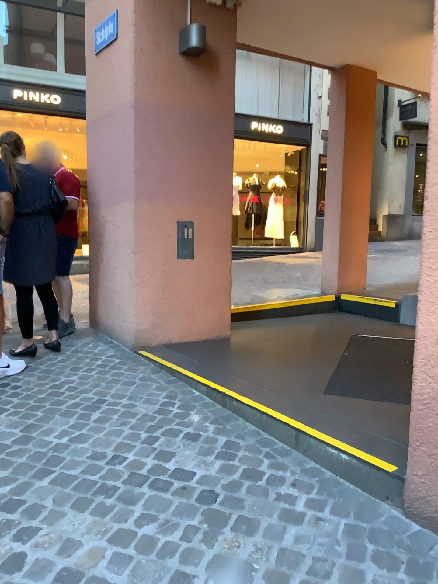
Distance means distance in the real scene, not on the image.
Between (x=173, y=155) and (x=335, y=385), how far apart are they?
2.12m

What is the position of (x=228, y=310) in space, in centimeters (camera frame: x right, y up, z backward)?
(9, -22, -436)

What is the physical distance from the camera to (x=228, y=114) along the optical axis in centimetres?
401

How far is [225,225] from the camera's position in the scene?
4117mm

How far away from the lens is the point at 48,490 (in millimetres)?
1999

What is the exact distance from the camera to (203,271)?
13.3 ft

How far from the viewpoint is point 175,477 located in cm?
207

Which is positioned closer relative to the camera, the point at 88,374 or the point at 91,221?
the point at 88,374

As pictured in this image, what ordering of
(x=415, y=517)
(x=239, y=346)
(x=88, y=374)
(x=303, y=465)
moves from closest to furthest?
(x=415, y=517)
(x=303, y=465)
(x=88, y=374)
(x=239, y=346)

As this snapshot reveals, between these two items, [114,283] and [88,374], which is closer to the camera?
[88,374]

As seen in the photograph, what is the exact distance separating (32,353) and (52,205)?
110 cm

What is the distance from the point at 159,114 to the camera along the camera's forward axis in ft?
12.1

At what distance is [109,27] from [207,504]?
3.54 metres

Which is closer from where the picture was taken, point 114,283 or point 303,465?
point 303,465

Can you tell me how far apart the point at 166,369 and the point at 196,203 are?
140cm

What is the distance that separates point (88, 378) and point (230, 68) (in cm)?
268

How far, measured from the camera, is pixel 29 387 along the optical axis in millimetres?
3045

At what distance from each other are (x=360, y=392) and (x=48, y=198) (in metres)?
2.50

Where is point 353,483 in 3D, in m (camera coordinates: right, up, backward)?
(0.55, -0.81, -1.99)

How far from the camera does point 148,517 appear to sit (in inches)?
71.7

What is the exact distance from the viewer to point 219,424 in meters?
2.54

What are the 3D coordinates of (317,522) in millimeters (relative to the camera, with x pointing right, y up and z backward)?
(361, -865, -1780)

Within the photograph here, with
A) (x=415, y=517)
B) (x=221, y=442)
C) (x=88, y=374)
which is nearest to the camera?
(x=415, y=517)
